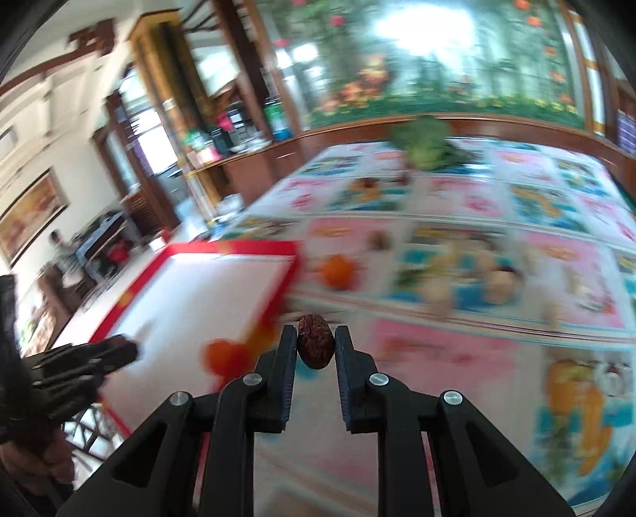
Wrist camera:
[request] Depth order question: does the spot at pixel (487, 239) come after the spot at pixel (417, 203) going away from the camera? (Y/N)
[reply] N.
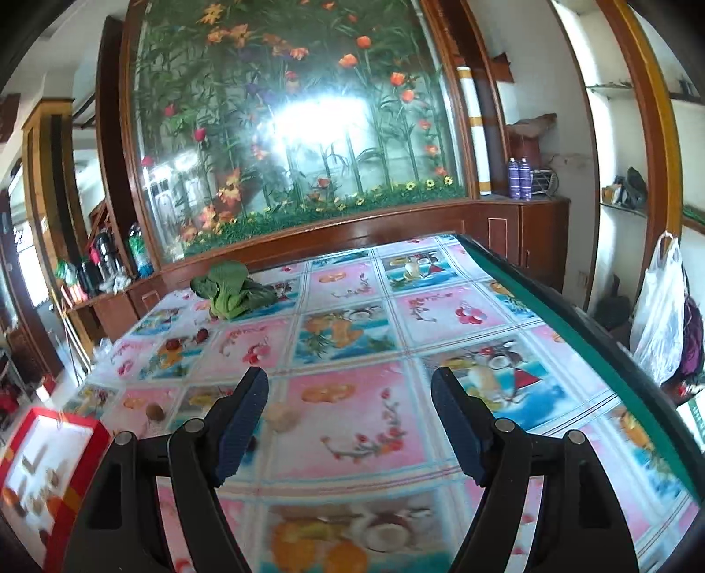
[request] Depth order question: does the spot at pixel (375, 327) come after the spot at pixel (399, 453) going away from the camera? (Y/N)
[reply] Y.
